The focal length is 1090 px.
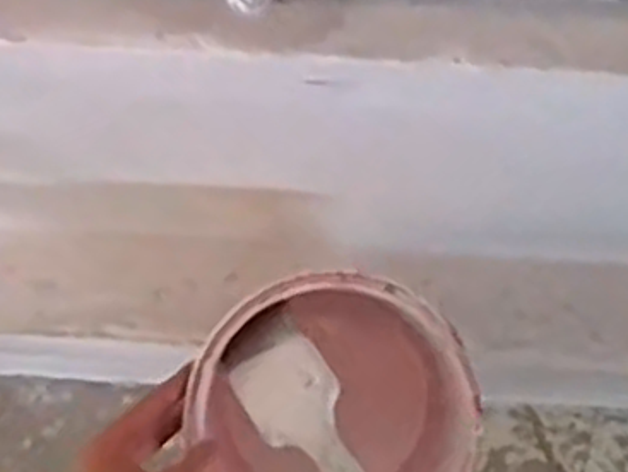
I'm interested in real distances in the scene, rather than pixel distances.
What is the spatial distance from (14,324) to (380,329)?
270mm

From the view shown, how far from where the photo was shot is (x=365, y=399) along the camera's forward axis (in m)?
0.768

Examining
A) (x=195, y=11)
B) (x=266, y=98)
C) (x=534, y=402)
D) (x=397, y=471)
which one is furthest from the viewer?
(x=534, y=402)

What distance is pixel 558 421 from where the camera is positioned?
1.438 metres

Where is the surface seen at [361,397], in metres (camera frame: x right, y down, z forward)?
(0.033, 0.112, 0.768)

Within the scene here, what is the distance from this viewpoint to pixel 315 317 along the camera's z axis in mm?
771

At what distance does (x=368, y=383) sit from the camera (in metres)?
0.768

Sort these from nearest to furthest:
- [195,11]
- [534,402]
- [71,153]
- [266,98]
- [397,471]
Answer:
[195,11], [266,98], [71,153], [397,471], [534,402]

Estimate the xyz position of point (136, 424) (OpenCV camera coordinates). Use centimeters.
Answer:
(-9.9, 10.5, 61.5)

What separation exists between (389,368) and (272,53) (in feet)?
1.247

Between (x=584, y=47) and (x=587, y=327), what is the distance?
406 mm

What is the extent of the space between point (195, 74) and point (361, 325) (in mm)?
355

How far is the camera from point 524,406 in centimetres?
143.6

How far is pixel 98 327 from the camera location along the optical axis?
80.8cm

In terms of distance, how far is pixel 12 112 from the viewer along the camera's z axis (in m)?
0.521

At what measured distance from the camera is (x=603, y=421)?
143.8cm

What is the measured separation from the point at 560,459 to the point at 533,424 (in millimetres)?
54

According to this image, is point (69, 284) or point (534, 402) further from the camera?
point (534, 402)

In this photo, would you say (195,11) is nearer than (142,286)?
Yes

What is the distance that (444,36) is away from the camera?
0.432 metres

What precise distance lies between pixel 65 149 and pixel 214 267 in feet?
0.736

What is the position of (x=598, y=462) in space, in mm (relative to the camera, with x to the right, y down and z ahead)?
(364, 289, 1430)

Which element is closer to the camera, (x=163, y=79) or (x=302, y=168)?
(x=163, y=79)
